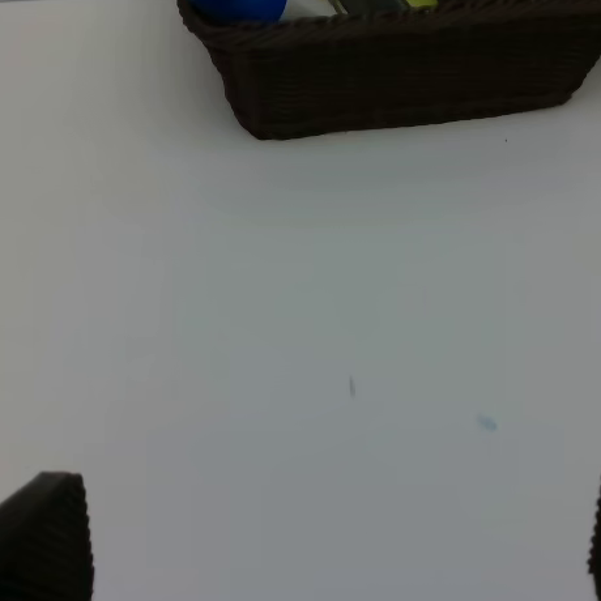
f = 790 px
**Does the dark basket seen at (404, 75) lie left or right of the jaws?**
right

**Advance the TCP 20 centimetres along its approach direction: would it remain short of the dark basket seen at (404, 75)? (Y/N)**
Y

